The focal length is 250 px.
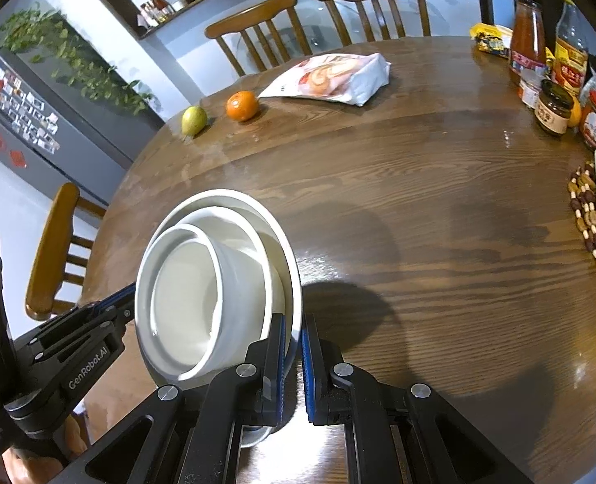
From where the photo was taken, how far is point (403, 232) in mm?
233

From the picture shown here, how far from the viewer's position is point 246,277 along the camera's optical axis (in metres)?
0.122

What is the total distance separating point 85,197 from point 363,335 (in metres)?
1.747

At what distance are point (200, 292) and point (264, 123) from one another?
0.343 metres

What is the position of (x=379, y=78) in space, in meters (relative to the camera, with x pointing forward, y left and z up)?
(0.314, -0.125, 0.250)

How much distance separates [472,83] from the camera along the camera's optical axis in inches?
11.37

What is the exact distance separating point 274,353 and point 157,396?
46mm

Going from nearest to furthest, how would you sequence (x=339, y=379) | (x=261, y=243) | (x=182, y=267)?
1. (x=339, y=379)
2. (x=261, y=243)
3. (x=182, y=267)

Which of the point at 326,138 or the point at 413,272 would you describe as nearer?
the point at 413,272

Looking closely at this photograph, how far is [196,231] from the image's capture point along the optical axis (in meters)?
0.128

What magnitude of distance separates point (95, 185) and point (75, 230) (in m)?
0.553

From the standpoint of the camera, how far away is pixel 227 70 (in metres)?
1.188

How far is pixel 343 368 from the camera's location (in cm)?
7.8

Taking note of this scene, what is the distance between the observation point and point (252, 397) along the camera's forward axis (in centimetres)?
6.9

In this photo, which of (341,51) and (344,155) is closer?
(344,155)

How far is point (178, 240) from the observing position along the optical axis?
0.463ft

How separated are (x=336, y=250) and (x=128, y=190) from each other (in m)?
0.546

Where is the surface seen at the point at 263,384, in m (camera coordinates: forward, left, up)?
(0.073, 0.011, -0.047)

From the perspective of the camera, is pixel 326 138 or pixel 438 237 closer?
pixel 438 237

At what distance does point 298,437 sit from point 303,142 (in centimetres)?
35.5

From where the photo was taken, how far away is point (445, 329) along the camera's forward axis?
18.0 cm

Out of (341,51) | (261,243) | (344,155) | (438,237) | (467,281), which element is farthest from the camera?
(341,51)

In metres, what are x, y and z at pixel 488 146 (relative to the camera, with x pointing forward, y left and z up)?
(0.235, -0.239, 0.123)
